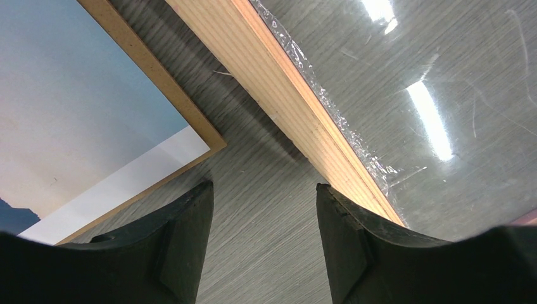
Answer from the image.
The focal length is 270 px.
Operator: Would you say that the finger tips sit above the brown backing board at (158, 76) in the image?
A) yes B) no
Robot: B
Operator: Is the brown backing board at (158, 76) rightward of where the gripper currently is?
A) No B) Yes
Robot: A
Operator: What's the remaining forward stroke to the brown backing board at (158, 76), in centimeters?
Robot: 0.9cm
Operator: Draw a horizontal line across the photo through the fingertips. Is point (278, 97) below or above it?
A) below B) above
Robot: B
